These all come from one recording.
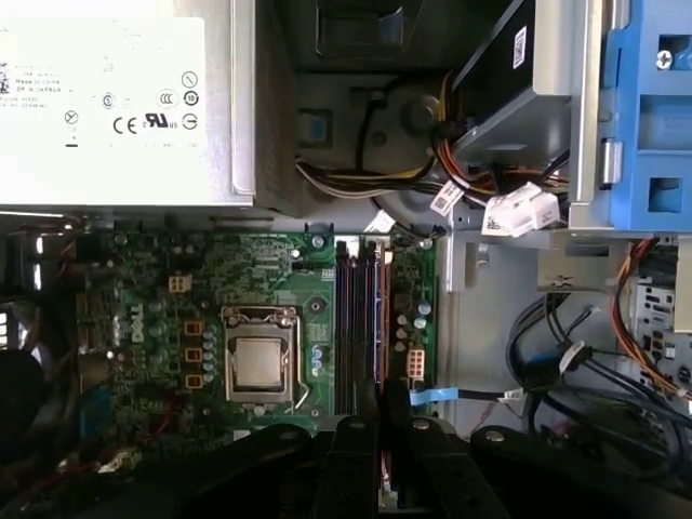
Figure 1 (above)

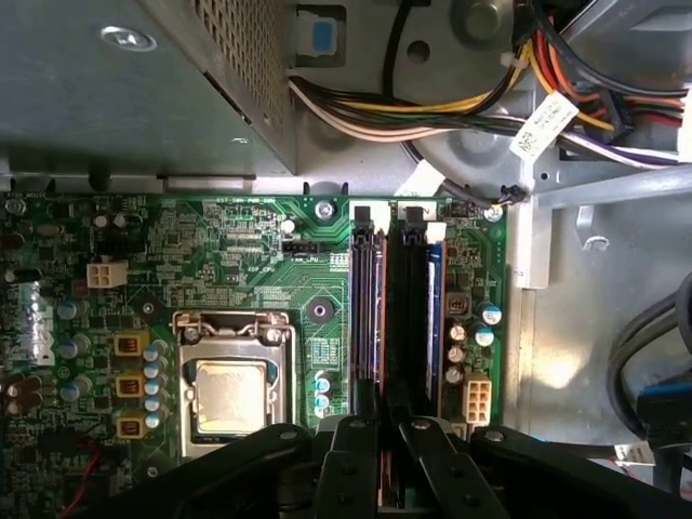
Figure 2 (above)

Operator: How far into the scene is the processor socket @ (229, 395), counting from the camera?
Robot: About 184 millimetres
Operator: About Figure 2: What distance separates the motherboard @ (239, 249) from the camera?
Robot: About 184 millimetres
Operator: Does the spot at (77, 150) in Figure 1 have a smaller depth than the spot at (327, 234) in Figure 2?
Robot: Yes
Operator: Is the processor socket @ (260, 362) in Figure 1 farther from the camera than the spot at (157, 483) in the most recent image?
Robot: Yes
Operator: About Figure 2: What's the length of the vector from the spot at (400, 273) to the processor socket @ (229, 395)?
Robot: About 91 millimetres
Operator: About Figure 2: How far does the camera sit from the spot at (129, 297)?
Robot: About 185 millimetres
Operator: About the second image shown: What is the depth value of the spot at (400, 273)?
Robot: About 163 millimetres
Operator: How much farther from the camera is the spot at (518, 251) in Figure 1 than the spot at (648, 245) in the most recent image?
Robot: 103 millimetres
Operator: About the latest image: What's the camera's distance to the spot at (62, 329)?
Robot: About 186 millimetres
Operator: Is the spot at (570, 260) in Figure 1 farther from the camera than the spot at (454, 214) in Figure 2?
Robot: Yes
